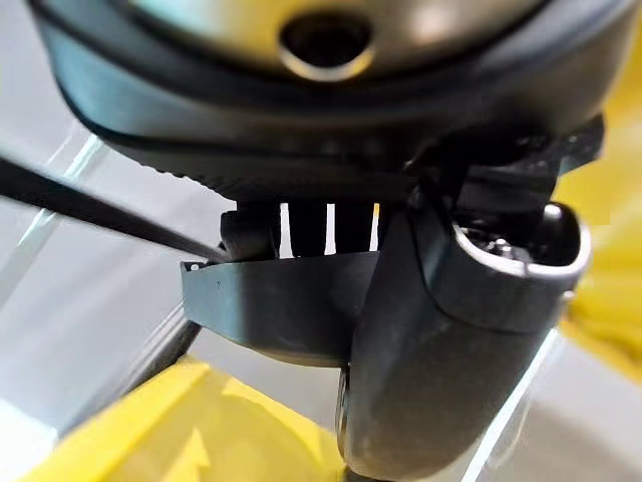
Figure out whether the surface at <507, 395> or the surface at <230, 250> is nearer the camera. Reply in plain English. Comparing how far the surface at <230, 250> and the surface at <507, 395> are from the camera, the nearer is the surface at <507, 395>.
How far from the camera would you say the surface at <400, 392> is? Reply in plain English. From where the picture was taken, the surface at <400, 392> is about 70 mm away.
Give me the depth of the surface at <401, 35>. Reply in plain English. The surface at <401, 35> lies at roughly 42 mm from the camera.
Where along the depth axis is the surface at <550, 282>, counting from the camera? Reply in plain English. Measured from the camera, the surface at <550, 282> is 53 mm away.
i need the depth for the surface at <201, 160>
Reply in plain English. The surface at <201, 160> has a depth from the camera of 59 mm.
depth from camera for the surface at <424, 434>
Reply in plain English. The scene depth at the surface at <424, 434> is 74 mm.
